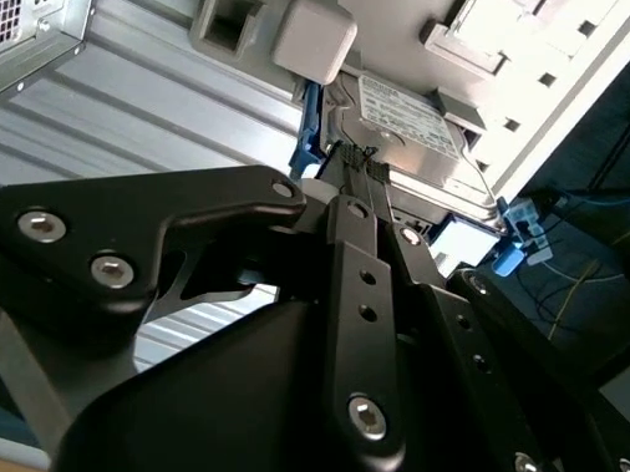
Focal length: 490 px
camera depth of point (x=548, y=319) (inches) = 62.4
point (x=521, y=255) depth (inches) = 8.9
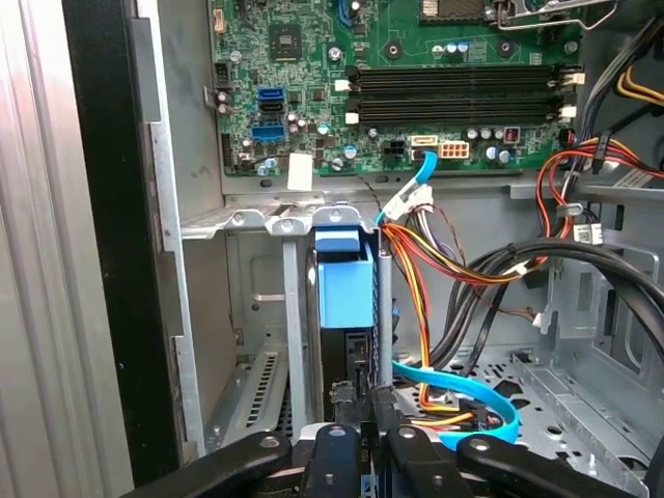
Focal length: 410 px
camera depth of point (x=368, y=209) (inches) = 11.9
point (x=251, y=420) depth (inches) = 9.0
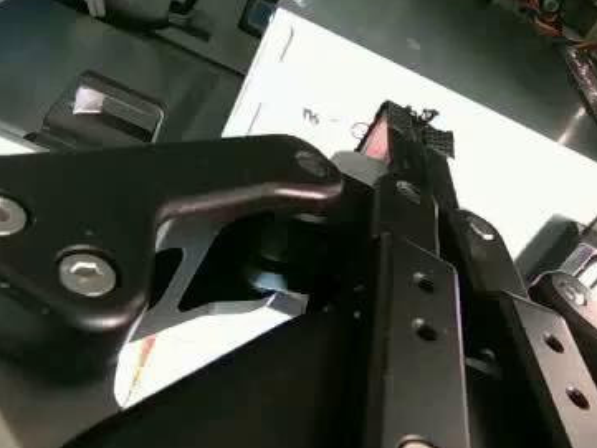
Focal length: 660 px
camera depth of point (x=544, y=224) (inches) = 8.7
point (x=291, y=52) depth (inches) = 7.9
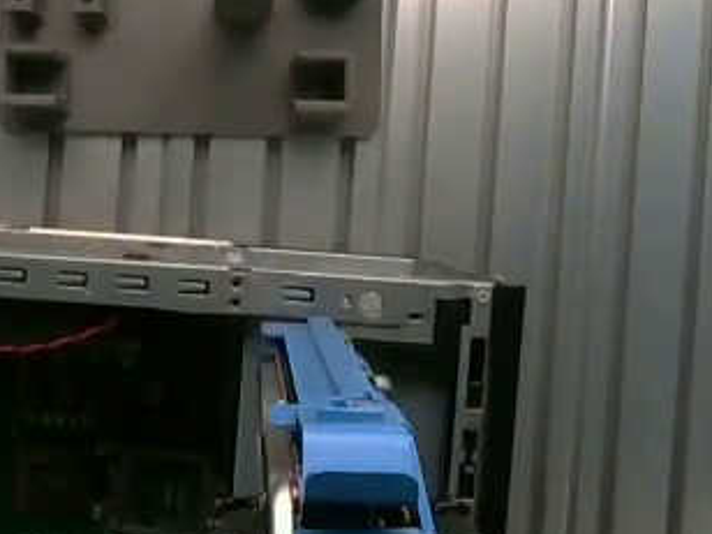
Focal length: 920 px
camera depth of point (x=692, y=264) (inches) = 20.8
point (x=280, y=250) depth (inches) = 19.3
